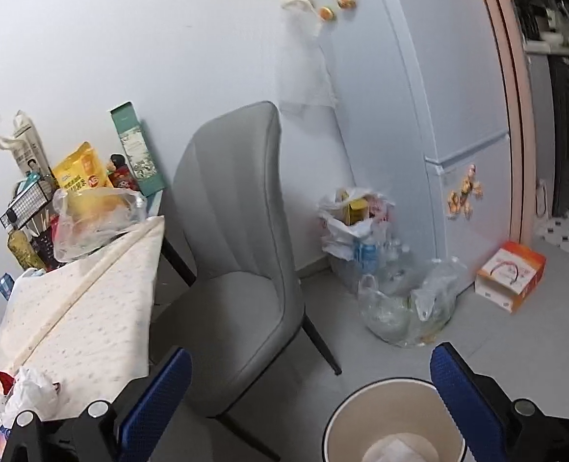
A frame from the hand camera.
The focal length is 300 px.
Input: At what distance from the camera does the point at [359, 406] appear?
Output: It's 47.0 centimetres away.
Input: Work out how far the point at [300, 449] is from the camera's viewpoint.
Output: Roughly 76.4 centimetres from the viewpoint.
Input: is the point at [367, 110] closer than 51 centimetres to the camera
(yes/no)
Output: No.
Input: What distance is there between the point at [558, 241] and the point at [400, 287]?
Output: About 91.9 centimetres apart.
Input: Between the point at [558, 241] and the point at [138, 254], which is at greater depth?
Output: The point at [558, 241] is farther.
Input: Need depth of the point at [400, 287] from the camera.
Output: Estimated at 101.0 centimetres.
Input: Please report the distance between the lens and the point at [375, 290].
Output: Maybe 92.7 centimetres.
